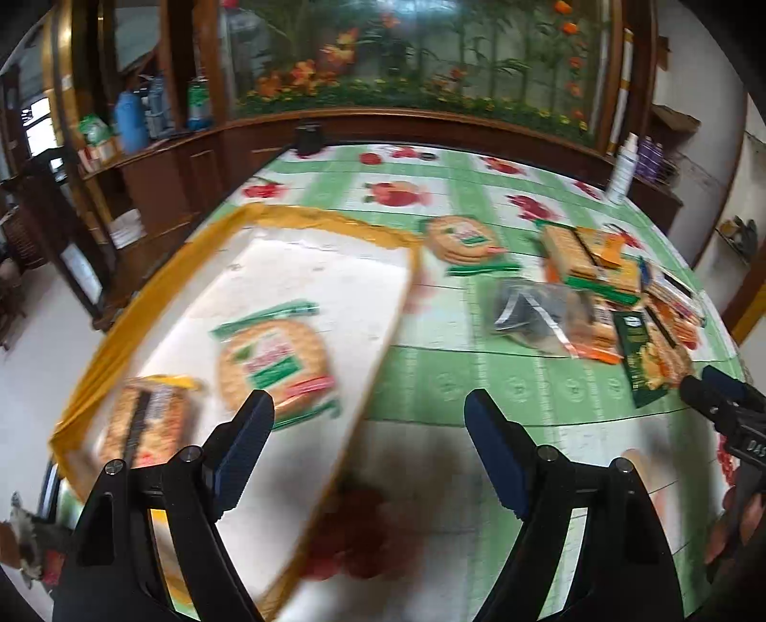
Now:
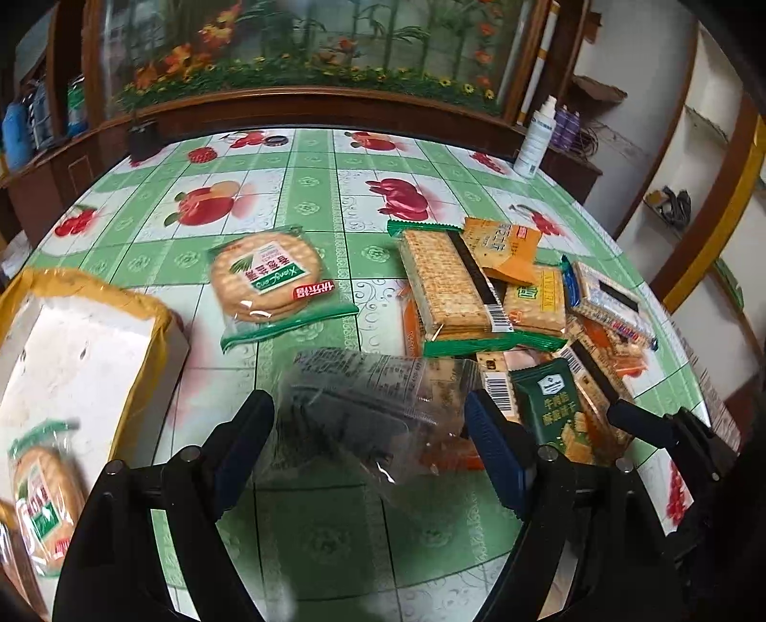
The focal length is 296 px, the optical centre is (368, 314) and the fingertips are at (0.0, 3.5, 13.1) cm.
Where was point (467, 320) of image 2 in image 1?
[586, 270]
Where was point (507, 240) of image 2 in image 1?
[603, 240]
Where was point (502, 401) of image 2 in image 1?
[604, 320]
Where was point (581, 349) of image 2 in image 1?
[650, 311]
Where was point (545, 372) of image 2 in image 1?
[627, 315]
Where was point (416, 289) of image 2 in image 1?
[556, 255]
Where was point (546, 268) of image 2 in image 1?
[628, 260]
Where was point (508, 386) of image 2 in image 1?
[607, 314]
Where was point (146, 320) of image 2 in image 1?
[393, 250]
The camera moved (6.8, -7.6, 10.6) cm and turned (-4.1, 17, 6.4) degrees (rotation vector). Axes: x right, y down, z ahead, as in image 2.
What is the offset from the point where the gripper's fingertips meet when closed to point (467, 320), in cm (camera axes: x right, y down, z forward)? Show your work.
In image 1: (586, 270)
Lens distortion: too large to triangulate
Estimated depth ≈ 14.3 cm
Right of the camera ≈ 5.0 cm
Down from the camera ≈ 0.3 cm
From the fingertips = (right, down, depth) − fingertips = (5.0, 0.3, 14.3) − (0.0, 3.5, 13.1) = (5.0, -3.2, 1.2) cm
Would closing now pinch that exact spot? no
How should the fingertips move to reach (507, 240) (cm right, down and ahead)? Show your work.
In image 1: (603, 240)
Lens distortion: too large to triangulate
Estimated depth ≈ 21.8 cm
Right of the camera ≈ 11.4 cm
Down from the camera ≈ -6.0 cm
From the fingertips = (right, down, depth) − fingertips = (11.4, -6.0, 21.8) − (0.0, 3.5, 13.1) = (11.4, -9.5, 8.7) cm
Would closing now pinch that exact spot? no
